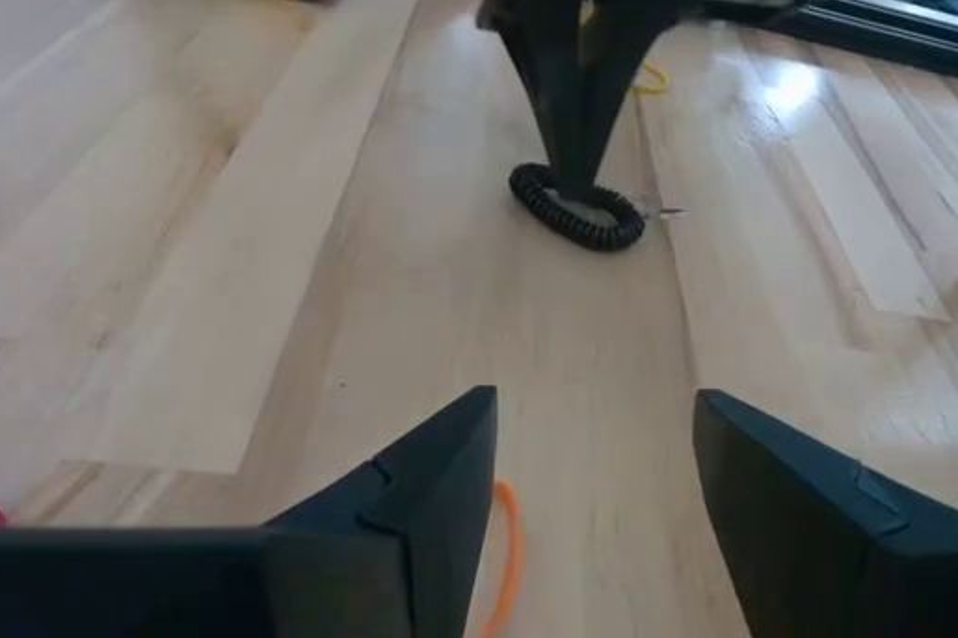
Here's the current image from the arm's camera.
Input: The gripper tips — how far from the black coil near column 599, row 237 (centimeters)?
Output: 14.8
